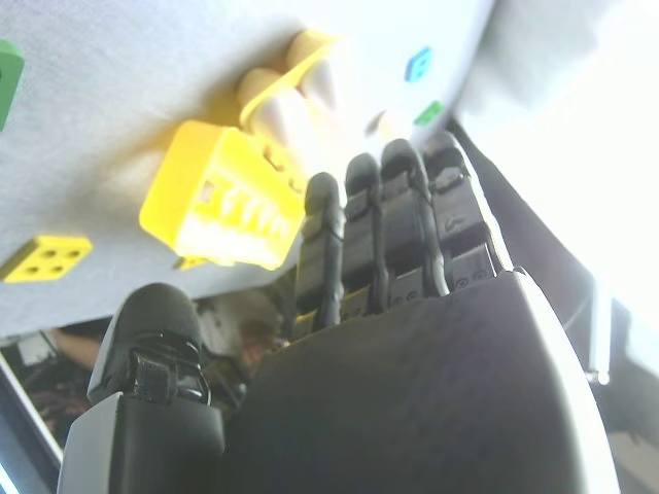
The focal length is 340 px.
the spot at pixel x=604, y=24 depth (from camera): 0.37 m
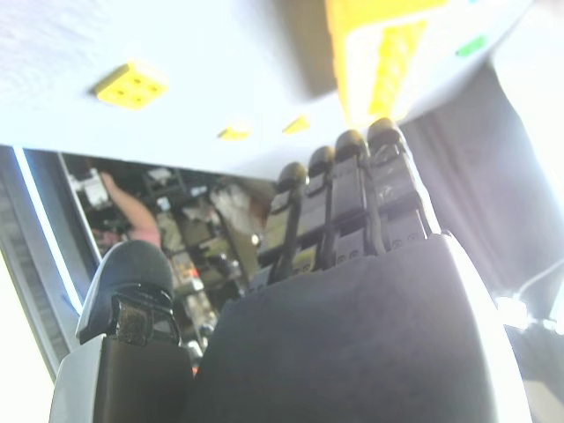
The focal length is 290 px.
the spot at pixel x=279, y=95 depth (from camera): 0.36 m
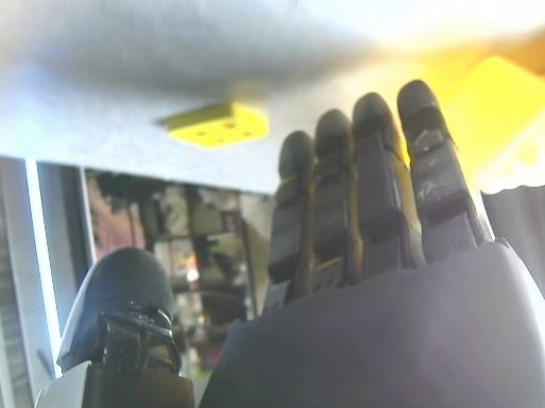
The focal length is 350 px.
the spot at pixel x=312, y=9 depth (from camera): 0.12 m
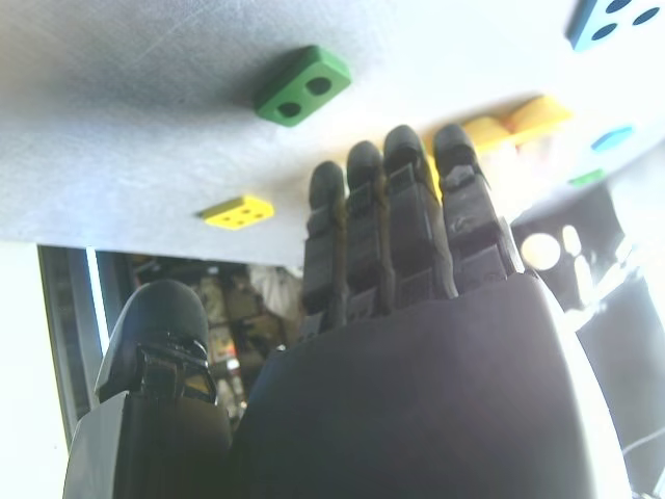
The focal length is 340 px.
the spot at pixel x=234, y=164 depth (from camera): 0.21 m
